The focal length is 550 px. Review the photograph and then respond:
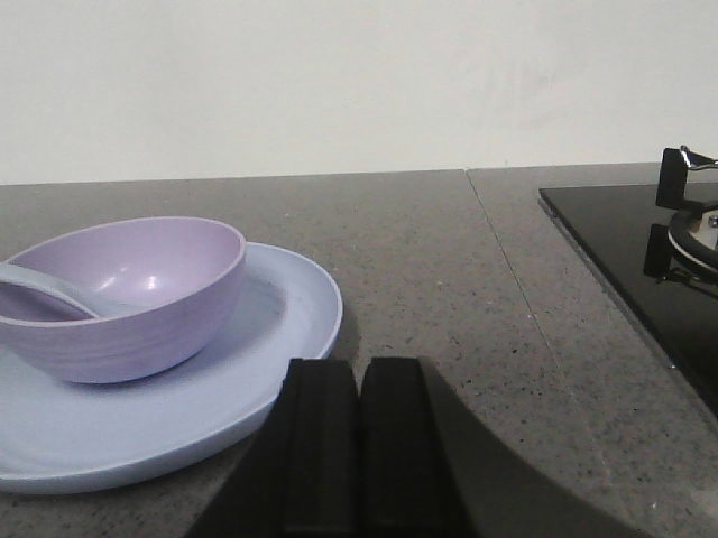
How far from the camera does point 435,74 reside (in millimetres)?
622

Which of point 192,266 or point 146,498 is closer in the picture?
point 146,498

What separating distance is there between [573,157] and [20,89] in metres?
0.647

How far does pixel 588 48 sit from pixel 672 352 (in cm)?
41.9

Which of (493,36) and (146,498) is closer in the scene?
(146,498)

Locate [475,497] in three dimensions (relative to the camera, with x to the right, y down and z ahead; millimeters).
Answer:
(14, 30, 68)

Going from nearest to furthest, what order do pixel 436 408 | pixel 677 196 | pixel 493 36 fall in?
pixel 436 408 < pixel 677 196 < pixel 493 36

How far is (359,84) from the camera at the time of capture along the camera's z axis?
0.629 metres

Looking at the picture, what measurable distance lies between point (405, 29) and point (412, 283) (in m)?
0.338

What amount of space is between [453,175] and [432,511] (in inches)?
22.94

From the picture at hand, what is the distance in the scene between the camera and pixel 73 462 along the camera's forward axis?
0.768 ft

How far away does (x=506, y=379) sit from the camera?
28.7 cm

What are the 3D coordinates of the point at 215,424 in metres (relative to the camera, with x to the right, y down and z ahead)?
(-0.065, 0.077, 0.249)

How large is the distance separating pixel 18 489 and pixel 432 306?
0.237m

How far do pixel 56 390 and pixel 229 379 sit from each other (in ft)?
0.283

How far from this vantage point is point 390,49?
61.3cm

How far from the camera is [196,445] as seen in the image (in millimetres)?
212

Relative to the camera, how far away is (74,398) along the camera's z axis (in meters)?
0.274

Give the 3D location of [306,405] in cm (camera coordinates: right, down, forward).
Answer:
(-0.9, 2.6, 9.4)

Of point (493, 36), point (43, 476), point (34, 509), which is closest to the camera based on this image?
point (43, 476)

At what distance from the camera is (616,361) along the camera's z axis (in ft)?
0.978

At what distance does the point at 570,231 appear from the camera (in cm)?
46.6

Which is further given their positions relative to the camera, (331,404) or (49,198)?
(49,198)
